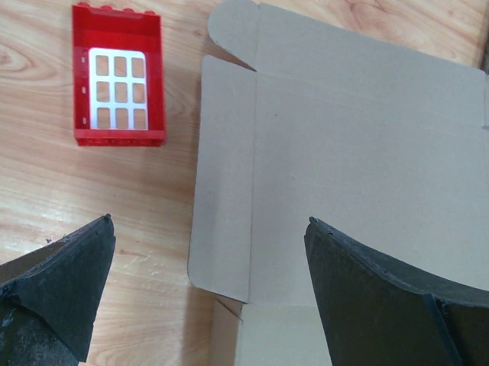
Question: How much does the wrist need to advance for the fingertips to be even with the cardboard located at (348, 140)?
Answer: 124 millimetres.

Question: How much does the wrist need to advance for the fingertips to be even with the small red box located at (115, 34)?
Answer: 184 millimetres.

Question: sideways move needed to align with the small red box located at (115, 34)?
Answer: 79 millimetres to the left.

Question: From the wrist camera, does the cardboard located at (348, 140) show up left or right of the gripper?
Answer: Right.

